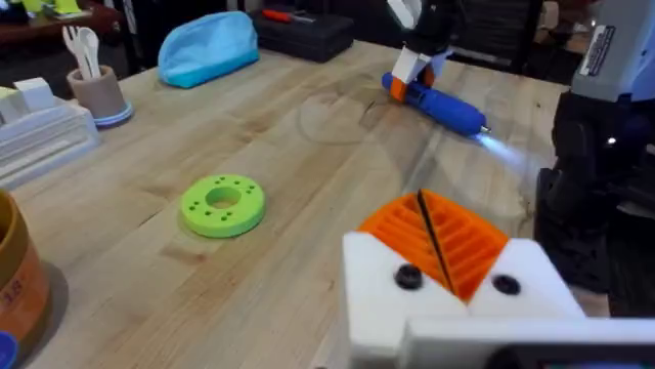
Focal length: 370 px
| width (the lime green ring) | 8.7 cm |
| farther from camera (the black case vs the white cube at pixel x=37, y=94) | The black case |
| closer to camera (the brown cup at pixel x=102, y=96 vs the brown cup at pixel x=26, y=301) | The brown cup at pixel x=26, y=301 |
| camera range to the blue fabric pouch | 66.7 cm |
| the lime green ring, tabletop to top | 2.1 cm |
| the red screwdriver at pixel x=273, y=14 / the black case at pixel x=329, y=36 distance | 13.6 cm |
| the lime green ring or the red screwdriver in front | The lime green ring |
